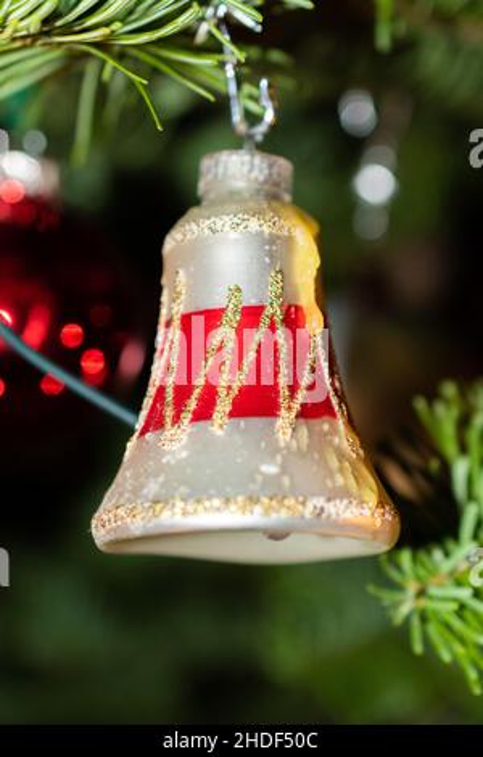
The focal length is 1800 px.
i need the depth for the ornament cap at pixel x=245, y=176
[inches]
11.6
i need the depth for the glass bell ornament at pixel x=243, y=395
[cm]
28.2
